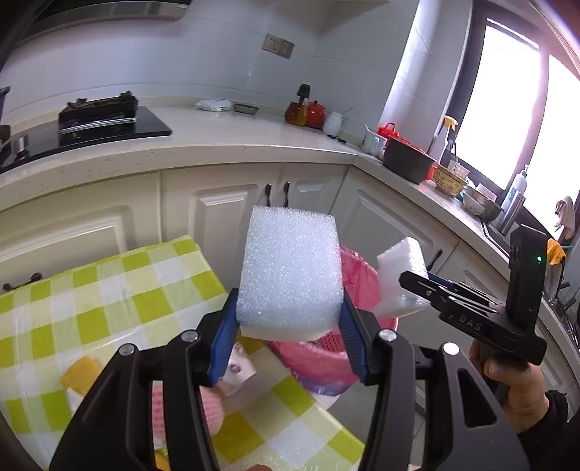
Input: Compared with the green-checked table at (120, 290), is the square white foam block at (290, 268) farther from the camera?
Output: no
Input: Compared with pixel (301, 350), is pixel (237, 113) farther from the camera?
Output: yes
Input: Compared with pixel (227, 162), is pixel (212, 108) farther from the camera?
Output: yes
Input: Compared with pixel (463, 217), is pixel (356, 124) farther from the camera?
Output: yes
